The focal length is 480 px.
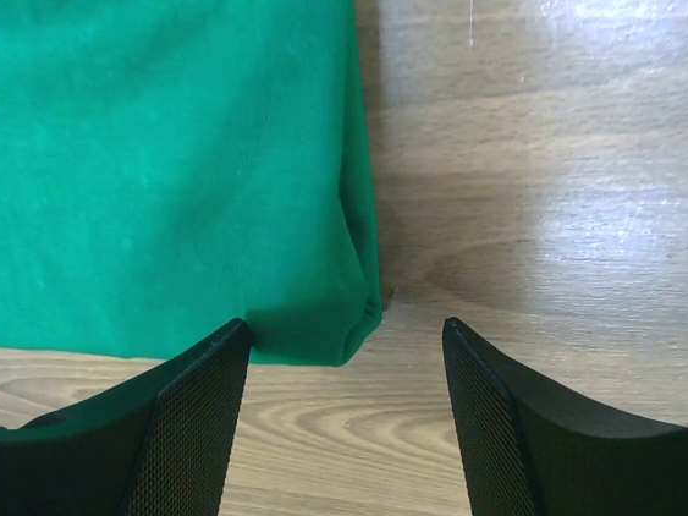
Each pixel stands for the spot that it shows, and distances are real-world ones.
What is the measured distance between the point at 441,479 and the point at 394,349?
0.211 ft

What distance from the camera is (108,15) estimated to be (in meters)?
0.135

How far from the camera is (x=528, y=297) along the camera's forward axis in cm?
15.4

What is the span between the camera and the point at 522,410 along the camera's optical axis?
0.077 metres

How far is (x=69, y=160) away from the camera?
0.159 metres

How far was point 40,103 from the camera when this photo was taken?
153mm

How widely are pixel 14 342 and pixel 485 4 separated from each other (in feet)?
0.680

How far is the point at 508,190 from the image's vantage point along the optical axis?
0.468 ft

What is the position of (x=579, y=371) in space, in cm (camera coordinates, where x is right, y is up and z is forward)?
(8.0, -3.9, 15.9)

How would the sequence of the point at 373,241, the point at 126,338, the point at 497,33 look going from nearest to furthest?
the point at 497,33 → the point at 373,241 → the point at 126,338

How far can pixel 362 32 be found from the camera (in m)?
0.137

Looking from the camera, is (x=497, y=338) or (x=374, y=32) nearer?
(x=374, y=32)

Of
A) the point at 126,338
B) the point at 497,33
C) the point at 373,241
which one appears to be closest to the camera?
the point at 497,33

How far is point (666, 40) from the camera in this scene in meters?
0.119

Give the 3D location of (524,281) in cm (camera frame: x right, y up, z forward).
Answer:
(5.8, -0.8, 15.2)

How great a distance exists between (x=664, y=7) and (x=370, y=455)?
0.586ft

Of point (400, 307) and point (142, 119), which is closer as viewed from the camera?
point (142, 119)

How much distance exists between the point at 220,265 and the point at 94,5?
3.18 inches

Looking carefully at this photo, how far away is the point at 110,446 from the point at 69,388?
185 millimetres

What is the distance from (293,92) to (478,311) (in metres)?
0.091

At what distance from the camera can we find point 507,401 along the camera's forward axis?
0.083 meters

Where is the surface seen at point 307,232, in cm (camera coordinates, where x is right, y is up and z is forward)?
(-1.0, 0.7, 13.9)
